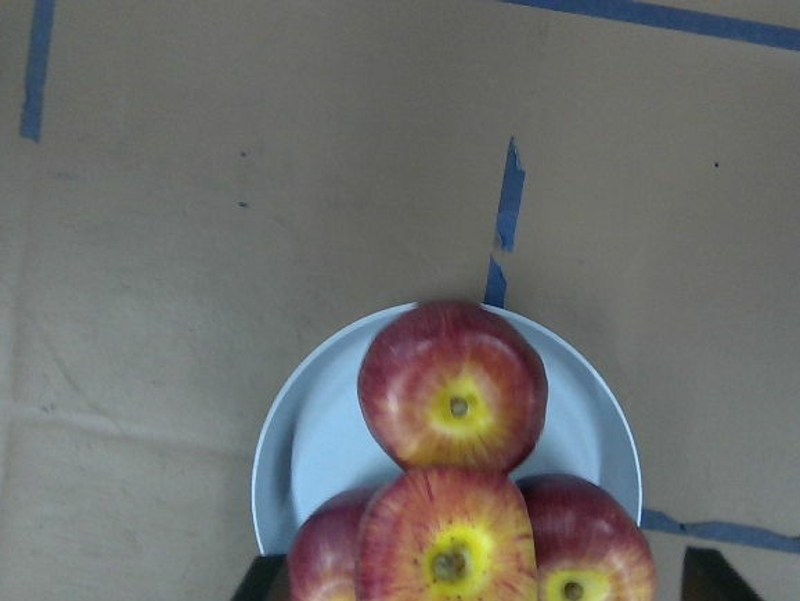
For a straight-on approach to the pale red-and-yellow apple near (x=595, y=568), shift the end effector 4.9 cm right and 4.0 cm down.
Along where the gripper points, the separation between its tips and the pale red-and-yellow apple near (x=595, y=568) is 8.2 cm.
